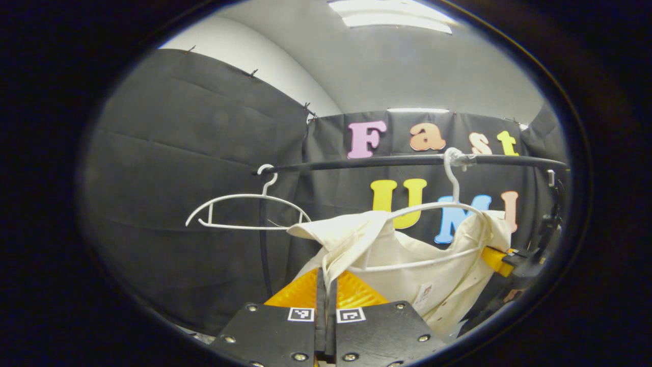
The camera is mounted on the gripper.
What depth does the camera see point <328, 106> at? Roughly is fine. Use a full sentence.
Seen from the camera, point <328, 106> lies at a depth of 1.94m.
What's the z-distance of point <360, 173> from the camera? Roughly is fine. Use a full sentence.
The estimated depth of point <360, 173> from the camera is 0.99m.
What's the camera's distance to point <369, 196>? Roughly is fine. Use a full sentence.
The camera sees point <369, 196> at a depth of 0.93m.
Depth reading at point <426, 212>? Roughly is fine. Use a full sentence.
The camera sees point <426, 212> at a depth of 0.76m.
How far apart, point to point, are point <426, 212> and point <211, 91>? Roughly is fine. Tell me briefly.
Straight-line distance, point <426, 212> to point <211, 91>: 1.43m.
